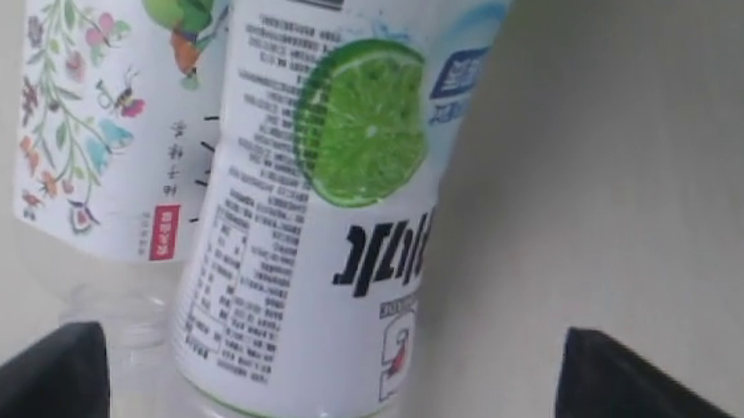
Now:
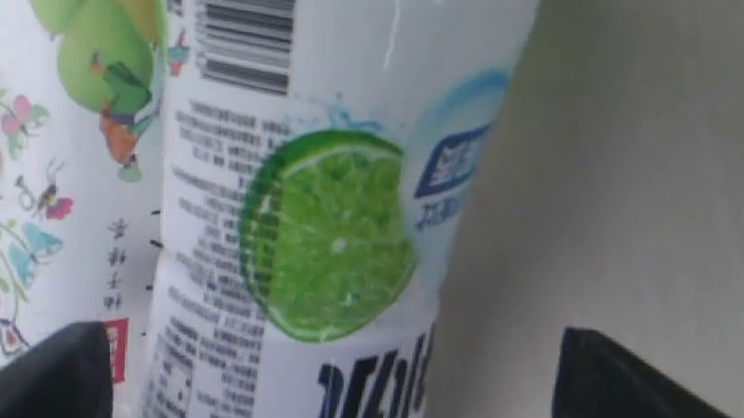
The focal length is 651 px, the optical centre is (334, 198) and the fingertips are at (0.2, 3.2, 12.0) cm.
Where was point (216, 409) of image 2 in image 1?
[267, 259]
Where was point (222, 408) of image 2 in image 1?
[271, 257]
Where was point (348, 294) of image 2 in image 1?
[375, 171]
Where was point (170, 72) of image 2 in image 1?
out of view
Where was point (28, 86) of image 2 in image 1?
[113, 6]
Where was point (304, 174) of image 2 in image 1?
[349, 74]
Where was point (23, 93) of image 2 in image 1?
[108, 11]
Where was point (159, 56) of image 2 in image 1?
out of view
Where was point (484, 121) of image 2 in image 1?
[485, 43]
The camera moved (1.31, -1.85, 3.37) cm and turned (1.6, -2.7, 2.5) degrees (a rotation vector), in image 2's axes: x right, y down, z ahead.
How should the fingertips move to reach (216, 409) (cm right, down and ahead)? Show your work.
In image 1: (267, 259)
Lens distortion: small
With the camera's turn undone = (267, 259) rotated by (-1.6, 2.7, -2.5) degrees = (301, 279)
Shift in y = 279 - 409 = -130 px
Pixels from centre = 279 - 198 = 81 px
Depth = (focal length * move down - pixels from centre * move ahead) / shift = (651 * (-1.85) - 81 * 3.37) / (-130) = (-1204.35 - 272.97) / (-130) = -1477.32 / (-130) = 11.4 cm
Right of the camera = (x - centre x) * depth / focal length = (216 - 334) * 11.4 / 651 = -2.1 cm
Down from the camera = (y - centre y) * depth / focal length = (409 - 198) * 11.4 / 651 = 3.7 cm
From the fingertips = (right, down, depth) - fingertips = (-2.1, 3.7, 11.4) - (0.2, 3.2, 12.0) = (-2.3, 0.5, -0.6) cm
Would closing now pinch that exact spot? maybe
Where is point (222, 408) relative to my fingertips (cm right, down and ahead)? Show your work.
In image 1: (271, 257)
Lens distortion: small
With the camera's turn undone = (271, 257) rotated by (-1.6, 2.7, -2.5) degrees = (305, 277)
Shift in y = 277 - 408 = -131 px
Pixels from centre = 277 - 198 = 79 px
Depth = (focal length * move down - pixels from centre * move ahead) / shift = (651 * (-1.85) - 79 * 3.37) / (-131) = (-1204.35 - 266.23) / (-131) = -1470.58 / (-131) = 11.2 cm
Right of the camera = (x - centre x) * depth / focal length = (222 - 334) * 11.2 / 651 = -1.9 cm
Down from the camera = (y - centre y) * depth / focal length = (408 - 198) * 11.2 / 651 = 3.6 cm
From the fingertips = (right, down, depth) - fingertips = (-1.9, 3.6, 11.2) - (0.2, 3.2, 12.0) = (-2.1, 0.4, -0.8) cm
Would closing now pinch that exact spot? maybe
